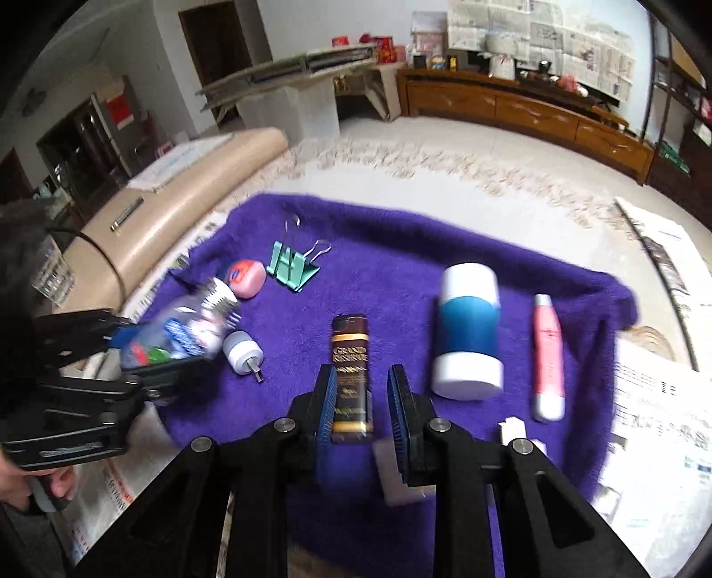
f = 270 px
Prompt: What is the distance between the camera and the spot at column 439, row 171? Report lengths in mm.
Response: 305 mm or so.

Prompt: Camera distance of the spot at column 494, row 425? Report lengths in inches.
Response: About 5.2 in.

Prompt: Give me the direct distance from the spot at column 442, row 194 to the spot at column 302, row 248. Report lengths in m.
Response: It comes to 0.160 m.

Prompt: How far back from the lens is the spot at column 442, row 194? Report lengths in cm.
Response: 27.2 cm from the camera.

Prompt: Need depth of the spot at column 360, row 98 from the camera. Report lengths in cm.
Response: 170.4 cm, roughly.

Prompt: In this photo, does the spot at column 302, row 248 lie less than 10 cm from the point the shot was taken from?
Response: Nope.

